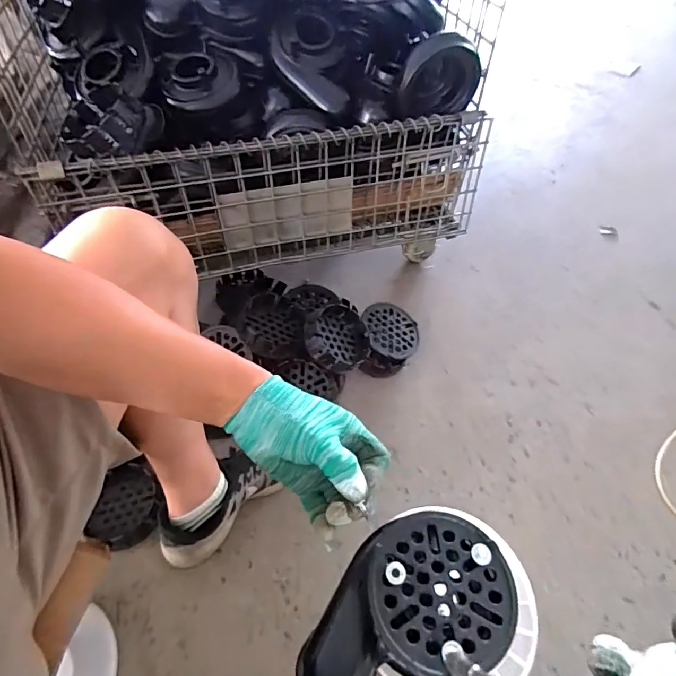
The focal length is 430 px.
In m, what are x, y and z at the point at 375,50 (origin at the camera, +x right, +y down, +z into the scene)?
(0.070, -0.538, 0.796)

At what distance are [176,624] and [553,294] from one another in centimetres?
97.6

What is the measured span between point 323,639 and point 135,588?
40.0 centimetres

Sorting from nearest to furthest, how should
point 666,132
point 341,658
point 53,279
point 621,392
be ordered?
1. point 53,279
2. point 341,658
3. point 621,392
4. point 666,132

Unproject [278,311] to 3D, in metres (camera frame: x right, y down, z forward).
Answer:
(-0.119, -0.053, 0.854)

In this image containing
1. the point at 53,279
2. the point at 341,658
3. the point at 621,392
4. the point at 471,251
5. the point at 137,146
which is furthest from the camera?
the point at 471,251

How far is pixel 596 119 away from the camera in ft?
4.794

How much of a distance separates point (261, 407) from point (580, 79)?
5.986 ft

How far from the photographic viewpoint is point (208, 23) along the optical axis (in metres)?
0.707

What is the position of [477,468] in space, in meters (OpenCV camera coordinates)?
(0.254, 0.238, 0.774)

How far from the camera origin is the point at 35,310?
30.3 cm

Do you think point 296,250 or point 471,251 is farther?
point 471,251

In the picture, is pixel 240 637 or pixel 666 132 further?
pixel 666 132

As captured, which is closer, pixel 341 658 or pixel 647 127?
pixel 341 658

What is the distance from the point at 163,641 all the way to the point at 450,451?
54.8 cm

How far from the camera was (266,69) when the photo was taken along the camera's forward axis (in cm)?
78.3

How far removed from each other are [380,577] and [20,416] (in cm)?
35.8

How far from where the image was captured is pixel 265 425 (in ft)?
1.172

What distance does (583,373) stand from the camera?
2.806 ft

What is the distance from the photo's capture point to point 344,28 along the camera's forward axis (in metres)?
0.755

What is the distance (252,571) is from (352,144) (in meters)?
0.722

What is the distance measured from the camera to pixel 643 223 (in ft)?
3.875

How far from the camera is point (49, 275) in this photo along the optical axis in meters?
0.308
